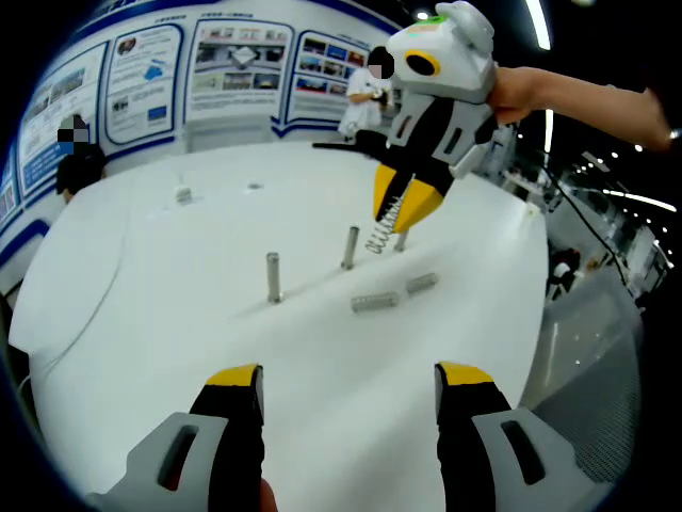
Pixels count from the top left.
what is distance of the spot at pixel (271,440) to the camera 12.0 cm from the camera.
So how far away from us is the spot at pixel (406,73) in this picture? Roughly 12.9 cm from the viewpoint.
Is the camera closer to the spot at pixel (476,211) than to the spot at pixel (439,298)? no
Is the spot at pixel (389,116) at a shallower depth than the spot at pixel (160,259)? no
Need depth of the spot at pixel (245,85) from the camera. About 141.7 cm from the camera.
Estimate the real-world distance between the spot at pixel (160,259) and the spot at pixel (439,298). About 38.2 cm, straight-line.
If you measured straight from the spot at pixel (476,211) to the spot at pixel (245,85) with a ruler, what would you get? Just about 207.5 cm.
